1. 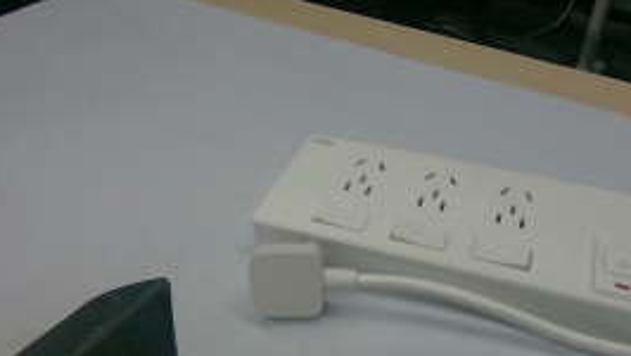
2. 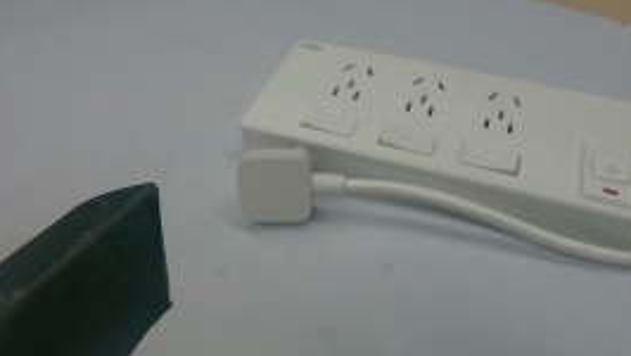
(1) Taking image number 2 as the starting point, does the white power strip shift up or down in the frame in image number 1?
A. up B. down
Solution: B
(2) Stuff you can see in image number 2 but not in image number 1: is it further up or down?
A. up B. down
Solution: B
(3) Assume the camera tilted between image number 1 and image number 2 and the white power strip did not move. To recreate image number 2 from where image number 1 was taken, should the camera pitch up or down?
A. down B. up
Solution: A
